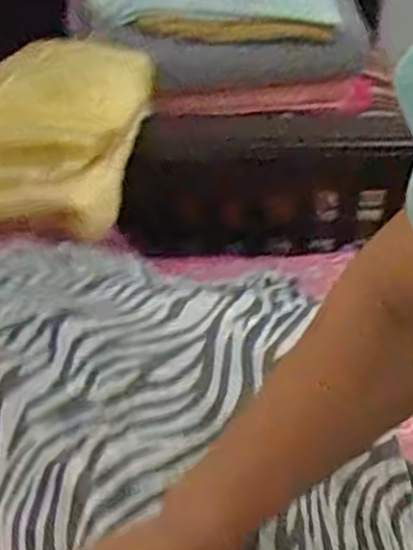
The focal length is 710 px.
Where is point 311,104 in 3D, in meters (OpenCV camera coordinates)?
(0.135, -0.213, 0.927)

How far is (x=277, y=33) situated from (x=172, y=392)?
532 mm

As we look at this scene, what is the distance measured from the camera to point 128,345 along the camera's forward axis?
0.554 m

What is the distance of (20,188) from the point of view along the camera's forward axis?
2.310 ft

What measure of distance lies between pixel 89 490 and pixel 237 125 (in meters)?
0.557

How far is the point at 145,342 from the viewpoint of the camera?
558 millimetres

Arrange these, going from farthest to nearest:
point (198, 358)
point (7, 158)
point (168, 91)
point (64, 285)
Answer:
point (168, 91)
point (7, 158)
point (64, 285)
point (198, 358)

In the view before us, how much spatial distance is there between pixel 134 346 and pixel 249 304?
11.3 centimetres

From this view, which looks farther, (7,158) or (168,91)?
(168,91)

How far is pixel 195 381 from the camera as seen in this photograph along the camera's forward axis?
52.4cm

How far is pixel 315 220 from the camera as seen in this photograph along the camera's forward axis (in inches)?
36.67

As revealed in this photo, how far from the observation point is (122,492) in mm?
466

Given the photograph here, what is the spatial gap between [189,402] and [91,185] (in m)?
0.278

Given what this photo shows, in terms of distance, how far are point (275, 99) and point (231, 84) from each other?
2.34 inches

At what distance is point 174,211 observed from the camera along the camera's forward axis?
0.866 m

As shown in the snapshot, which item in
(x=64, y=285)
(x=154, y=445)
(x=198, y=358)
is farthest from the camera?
(x=64, y=285)

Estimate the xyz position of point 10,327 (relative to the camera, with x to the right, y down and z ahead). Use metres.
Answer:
(-0.152, 0.042, 0.579)

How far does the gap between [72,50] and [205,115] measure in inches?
6.51

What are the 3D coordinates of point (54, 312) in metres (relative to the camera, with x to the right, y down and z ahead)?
(-0.120, 0.032, 0.588)

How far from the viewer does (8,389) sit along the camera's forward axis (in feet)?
1.768

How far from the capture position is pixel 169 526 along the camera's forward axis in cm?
38.4

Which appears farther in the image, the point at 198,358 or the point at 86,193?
the point at 86,193
